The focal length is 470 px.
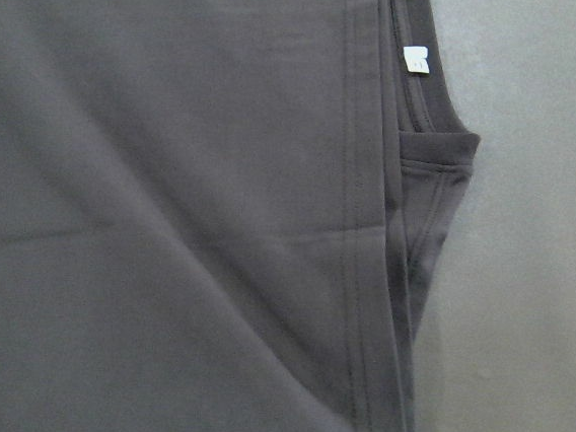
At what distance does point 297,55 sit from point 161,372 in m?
0.19

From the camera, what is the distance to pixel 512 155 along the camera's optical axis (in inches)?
9.80

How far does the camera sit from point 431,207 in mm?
241

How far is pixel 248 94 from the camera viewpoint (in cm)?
27.6

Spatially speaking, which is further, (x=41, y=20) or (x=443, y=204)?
(x=41, y=20)

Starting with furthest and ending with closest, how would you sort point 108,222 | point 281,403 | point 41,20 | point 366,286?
point 41,20, point 108,222, point 366,286, point 281,403

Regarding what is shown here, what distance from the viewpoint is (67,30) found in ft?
1.00

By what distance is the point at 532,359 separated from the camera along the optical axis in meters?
0.21

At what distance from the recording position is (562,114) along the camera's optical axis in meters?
0.26

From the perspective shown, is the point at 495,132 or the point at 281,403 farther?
the point at 495,132

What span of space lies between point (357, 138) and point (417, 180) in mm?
40

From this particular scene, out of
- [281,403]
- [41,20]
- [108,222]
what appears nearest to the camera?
[281,403]

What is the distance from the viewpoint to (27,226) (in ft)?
0.83

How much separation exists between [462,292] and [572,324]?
5.0 centimetres

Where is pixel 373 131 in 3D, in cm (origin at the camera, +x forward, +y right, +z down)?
(26.0, 4.7, -4.7)

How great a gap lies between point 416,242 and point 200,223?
111 millimetres

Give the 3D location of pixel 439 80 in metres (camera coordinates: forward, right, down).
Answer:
(0.268, 0.086, -0.077)

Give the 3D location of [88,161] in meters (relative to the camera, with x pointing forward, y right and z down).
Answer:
(0.267, -0.113, -0.031)

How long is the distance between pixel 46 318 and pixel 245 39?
19.6cm

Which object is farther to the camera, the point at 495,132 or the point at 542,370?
the point at 495,132

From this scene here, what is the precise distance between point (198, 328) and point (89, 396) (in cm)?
5.9

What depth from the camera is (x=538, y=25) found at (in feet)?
0.92

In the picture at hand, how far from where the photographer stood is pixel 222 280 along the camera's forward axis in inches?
9.24
